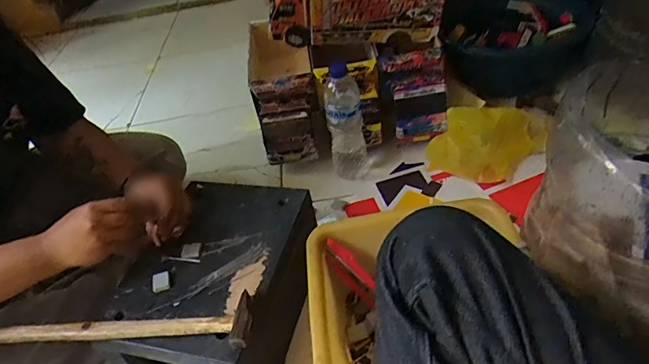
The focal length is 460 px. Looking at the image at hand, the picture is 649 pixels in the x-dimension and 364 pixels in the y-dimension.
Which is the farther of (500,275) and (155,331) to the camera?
(155,331)

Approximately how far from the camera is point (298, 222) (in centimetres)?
67.4

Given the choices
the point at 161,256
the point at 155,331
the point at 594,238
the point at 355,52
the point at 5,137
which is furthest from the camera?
the point at 355,52

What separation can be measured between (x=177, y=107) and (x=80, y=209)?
70.2 cm

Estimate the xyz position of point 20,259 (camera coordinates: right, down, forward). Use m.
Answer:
(-0.360, 0.092, 0.549)

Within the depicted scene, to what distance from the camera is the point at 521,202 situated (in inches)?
32.01

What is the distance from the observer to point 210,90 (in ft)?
3.669

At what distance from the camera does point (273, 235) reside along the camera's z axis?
25.30 inches

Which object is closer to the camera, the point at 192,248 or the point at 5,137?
the point at 192,248

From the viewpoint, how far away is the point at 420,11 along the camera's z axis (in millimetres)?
868

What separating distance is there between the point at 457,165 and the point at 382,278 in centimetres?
48.7

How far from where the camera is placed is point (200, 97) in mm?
1147

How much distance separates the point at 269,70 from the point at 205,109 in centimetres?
20.8

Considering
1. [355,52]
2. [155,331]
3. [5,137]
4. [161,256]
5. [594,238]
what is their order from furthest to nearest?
[355,52] > [5,137] > [161,256] > [155,331] > [594,238]

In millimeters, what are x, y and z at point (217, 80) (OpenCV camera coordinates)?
(-255, -242, 1096)

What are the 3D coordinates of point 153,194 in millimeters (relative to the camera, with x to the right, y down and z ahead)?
(-240, 17, 650)

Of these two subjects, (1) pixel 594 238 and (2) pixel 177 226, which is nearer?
(1) pixel 594 238

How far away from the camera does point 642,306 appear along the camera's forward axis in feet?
1.562

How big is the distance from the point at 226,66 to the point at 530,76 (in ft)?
2.224

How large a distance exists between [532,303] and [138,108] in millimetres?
1143

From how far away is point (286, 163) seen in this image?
0.920 m

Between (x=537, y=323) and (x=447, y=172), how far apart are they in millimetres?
492

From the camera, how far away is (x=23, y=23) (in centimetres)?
152.5
